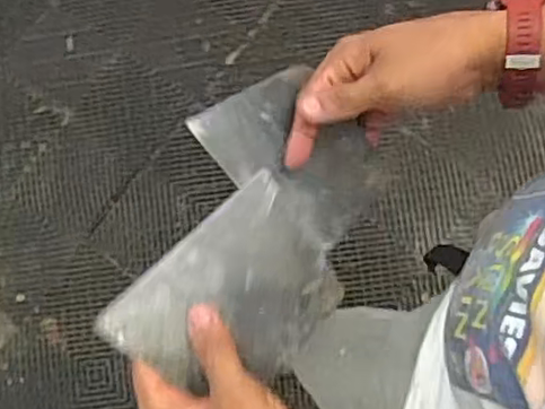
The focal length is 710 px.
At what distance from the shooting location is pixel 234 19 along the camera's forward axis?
1581 millimetres

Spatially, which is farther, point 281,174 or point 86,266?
point 86,266

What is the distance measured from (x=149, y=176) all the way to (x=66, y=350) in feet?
1.322

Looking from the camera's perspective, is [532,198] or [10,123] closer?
[532,198]

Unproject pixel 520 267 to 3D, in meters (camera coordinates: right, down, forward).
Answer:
(0.148, 0.037, 0.423)

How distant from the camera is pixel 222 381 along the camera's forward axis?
1.307 ft

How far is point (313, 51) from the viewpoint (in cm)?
161.7

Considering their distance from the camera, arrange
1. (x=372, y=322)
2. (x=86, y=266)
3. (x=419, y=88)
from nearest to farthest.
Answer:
(x=419, y=88), (x=372, y=322), (x=86, y=266)

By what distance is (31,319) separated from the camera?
4.958ft

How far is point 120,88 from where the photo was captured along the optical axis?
157.9cm

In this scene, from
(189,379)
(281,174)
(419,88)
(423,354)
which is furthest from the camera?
(423,354)

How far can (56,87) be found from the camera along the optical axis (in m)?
1.575

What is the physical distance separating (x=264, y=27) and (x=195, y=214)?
0.444 metres

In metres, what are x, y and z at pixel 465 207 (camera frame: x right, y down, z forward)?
(0.404, 0.006, 1.484)

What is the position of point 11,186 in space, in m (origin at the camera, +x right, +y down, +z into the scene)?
(-0.568, -0.038, 1.568)

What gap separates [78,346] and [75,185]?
0.347 meters

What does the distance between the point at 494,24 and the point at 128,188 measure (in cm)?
116.5

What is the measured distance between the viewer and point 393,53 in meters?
0.470

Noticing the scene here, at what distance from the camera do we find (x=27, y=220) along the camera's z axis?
155.3 cm

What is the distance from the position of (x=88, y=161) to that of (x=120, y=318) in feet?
3.969

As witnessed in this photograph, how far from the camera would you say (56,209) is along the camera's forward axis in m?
1.558

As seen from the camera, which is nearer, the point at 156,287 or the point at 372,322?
the point at 156,287

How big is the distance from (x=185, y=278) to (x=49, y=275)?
46.10 inches
